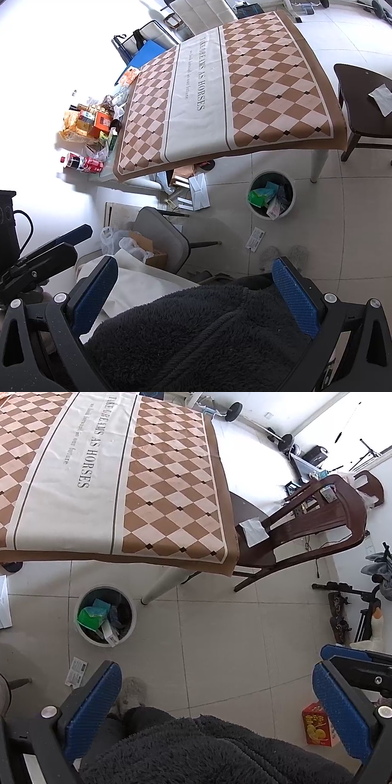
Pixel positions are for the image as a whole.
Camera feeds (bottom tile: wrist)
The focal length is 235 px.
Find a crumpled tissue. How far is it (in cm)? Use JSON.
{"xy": [253, 531], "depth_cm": 110.5}
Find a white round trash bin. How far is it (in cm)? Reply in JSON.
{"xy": [106, 615], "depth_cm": 83.4}
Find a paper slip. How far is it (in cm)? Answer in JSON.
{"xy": [76, 671], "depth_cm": 86.9}
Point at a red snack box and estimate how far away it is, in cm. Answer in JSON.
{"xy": [320, 723], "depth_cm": 131.0}
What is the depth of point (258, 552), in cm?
109.2
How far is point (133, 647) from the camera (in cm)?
104.4
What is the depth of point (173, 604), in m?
1.22
